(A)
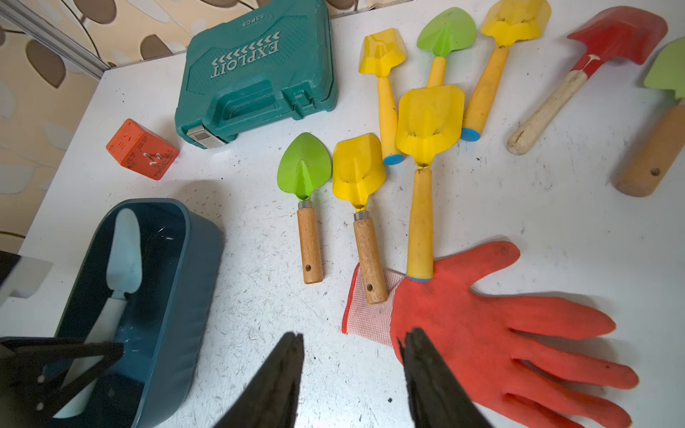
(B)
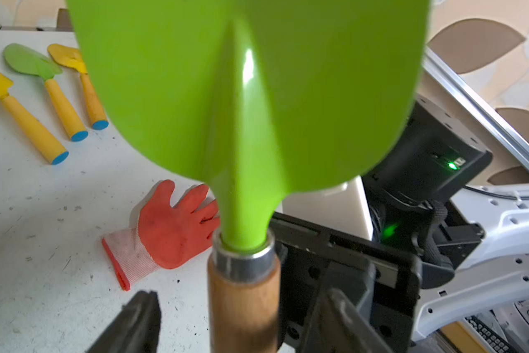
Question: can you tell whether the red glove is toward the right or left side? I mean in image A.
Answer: right

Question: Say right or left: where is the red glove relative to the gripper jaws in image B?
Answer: left

